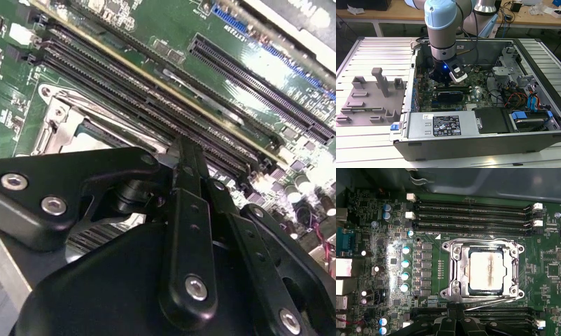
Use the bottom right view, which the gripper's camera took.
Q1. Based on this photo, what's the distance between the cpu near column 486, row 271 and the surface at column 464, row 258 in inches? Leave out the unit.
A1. 1

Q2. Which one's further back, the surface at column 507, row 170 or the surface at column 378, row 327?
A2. surface at column 378, row 327

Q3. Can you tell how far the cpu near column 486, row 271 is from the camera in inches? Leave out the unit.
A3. 7

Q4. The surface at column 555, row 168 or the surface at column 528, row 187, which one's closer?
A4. surface at column 555, row 168

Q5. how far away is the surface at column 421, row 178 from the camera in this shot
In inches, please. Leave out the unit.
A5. 6

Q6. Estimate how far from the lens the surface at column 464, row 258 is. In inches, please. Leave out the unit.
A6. 7

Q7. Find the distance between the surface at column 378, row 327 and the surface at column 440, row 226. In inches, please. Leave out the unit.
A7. 5

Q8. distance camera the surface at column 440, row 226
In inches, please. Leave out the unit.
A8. 7

